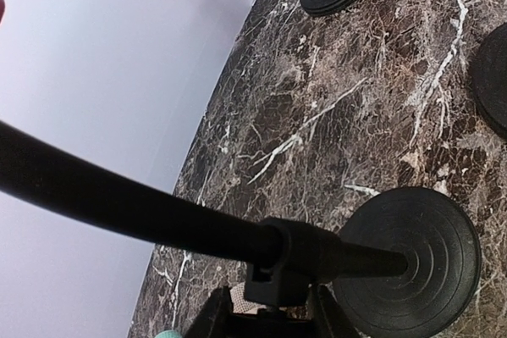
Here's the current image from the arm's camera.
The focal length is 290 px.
Prompt: How do I reposition the tool tip sideways and up or down so it's aimed at the tall stand seen at (506, 63)?
Response: Right: 170 millimetres and up: 78 millimetres

Prompt: how far forward must the claw go to be level with the tall stand seen at (506, 63)
Response: 100 millimetres

